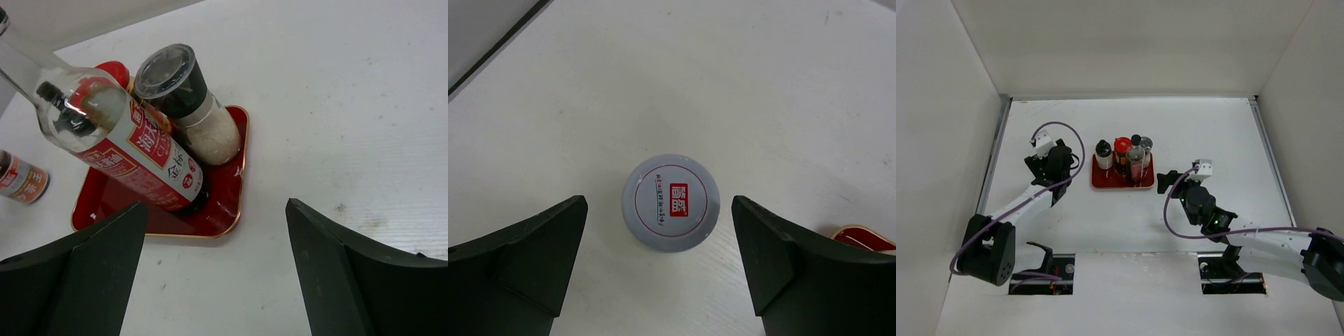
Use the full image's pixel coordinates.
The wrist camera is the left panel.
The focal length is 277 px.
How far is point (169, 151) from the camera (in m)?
0.24
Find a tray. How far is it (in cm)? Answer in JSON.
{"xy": [222, 199], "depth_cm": 30.9}
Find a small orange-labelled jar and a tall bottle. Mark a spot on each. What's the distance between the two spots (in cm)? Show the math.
Small orange-labelled jar: pixel (22, 179), depth ≈ 40.8 cm
Tall bottle: pixel (119, 143), depth ≈ 20.0 cm
Difference across the image ≈ 23.0 cm
Depth difference = 40.8 - 20.0 = 20.8 cm
Straight-line distance = √(difference across the image² + depth difference²) = √(23.0² + 20.8²) = 31.0 cm
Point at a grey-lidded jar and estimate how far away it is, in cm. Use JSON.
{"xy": [185, 105], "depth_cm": 24.6}
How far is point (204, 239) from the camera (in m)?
0.30
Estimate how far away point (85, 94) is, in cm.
18.2
